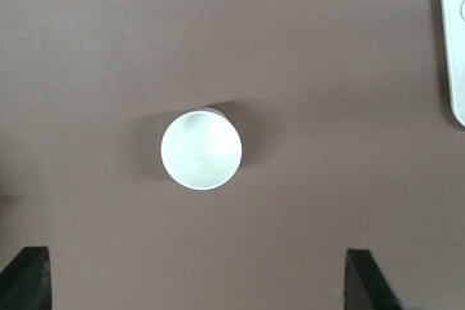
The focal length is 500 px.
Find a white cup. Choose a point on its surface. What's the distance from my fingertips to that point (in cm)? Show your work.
Where the fingertips would meet: at (197, 276), depth ≈ 16.4 cm
White cup: at (200, 142), depth ≈ 47.8 cm
Forward = object depth - fingertip depth = 47.8 - 16.4 = 31.4 cm
Right of the fingertips ≈ -1.6 cm
Down from the fingertips ≈ -0.9 cm
Total distance = √(forward² + right² + down²) = √(31.4² + (-1.6)² + (-0.9)²) = 31.5 cm
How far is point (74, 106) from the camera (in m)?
0.557
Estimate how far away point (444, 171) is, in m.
0.564
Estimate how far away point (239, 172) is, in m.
0.565
